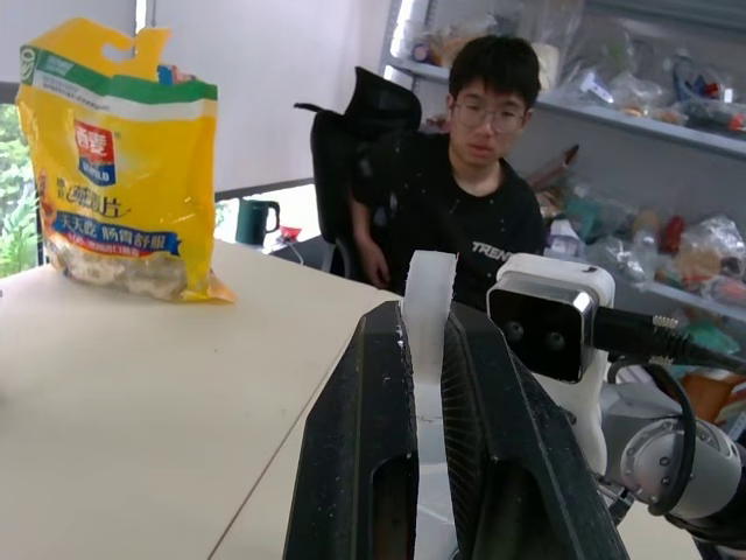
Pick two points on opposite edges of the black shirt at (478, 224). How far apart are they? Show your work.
Physical size ≈ 46.4 cm
Edges: (357, 199), (545, 239)
Apparent size = sqrt((545 - 357)^2 + (239 - 199)^2) = 192 px
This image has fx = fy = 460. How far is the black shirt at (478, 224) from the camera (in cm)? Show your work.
Depth = focal length * physical size / apparent size = 460 * 46.4 / 192 = 111.2 cm
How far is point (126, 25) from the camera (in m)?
0.808
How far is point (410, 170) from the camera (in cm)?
103.9
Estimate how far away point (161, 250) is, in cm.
50.7
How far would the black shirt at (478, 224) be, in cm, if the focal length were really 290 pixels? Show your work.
Depth = focal length * physical size / apparent size = 290 * 46.4 / 192 = 70.1 cm
